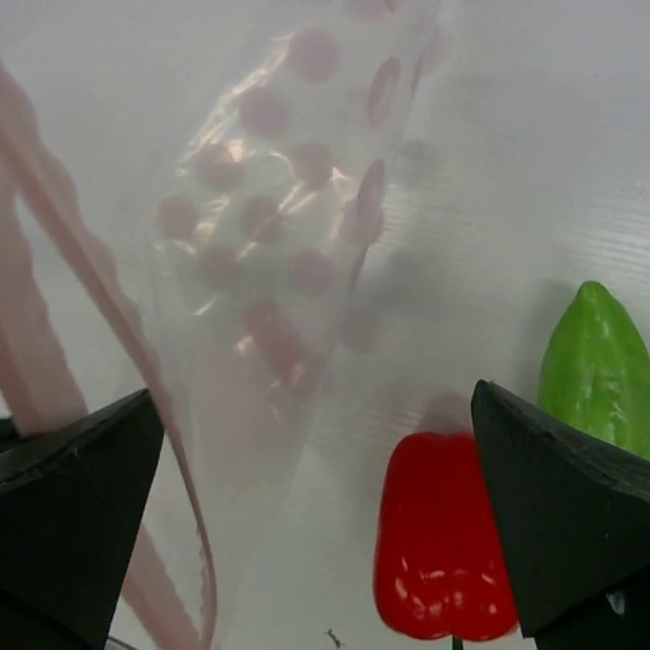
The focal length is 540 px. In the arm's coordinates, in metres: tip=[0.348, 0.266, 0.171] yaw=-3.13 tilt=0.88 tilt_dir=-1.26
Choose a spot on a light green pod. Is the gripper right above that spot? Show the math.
Light green pod: at (599, 382)
Spot straight below the gripper: (415, 354)
Gap right in the picture ~ 0.082 m
Gap up in the picture ~ -0.007 m
Picture right, in the arm's axes = (cos(yaw), sin(yaw)) = (cos(-3.13), sin(-3.13)) = (-1.000, -0.012)
Picture up, in the arm's axes = (-sin(yaw), cos(yaw)) = (0.012, -1.000)
Move = gap right * picture right + gap up * picture up = 0.082 * (-1.000, -0.012) + (-0.007) * (0.012, -1.000) = (-0.082, 0.006) m
Goal = tip + move = (0.348, 0.266) + (-0.082, 0.006) = (0.266, 0.272) m
Distance to move = sqrt((-0.082)**2 + 0.006**2) = 0.082 m
Lined up (within 0.02 m)? 0.082 >= 0.02, so no
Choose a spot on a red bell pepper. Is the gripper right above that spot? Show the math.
Red bell pepper: at (443, 585)
Spot straight below the gripper: (415, 354)
Gap right in the picture ~ 0.023 m
Gap up in the picture ~ -0.090 m
Picture right, in the arm's axes = (cos(yaw), sin(yaw)) = (cos(-3.13), sin(-3.13)) = (-1.000, -0.012)
Picture up, in the arm's axes = (-sin(yaw), cos(yaw)) = (0.012, -1.000)
Move = gap right * picture right + gap up * picture up = 0.023 * (-1.000, -0.012) + (-0.090) * (0.012, -1.000) = (-0.024, 0.090) m
Goal = tip + move = (0.348, 0.266) + (-0.024, 0.090) = (0.324, 0.356) m
Distance to move = sqrt((-0.024)**2 + 0.090**2) = 0.093 m
Lined up (within 0.02 m)? 0.093 >= 0.02, so no
